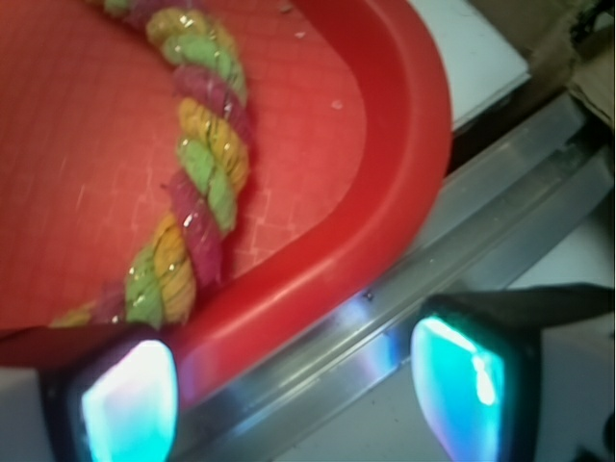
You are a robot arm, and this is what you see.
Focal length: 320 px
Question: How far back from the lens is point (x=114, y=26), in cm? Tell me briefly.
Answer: Close to 12.1 centimetres.

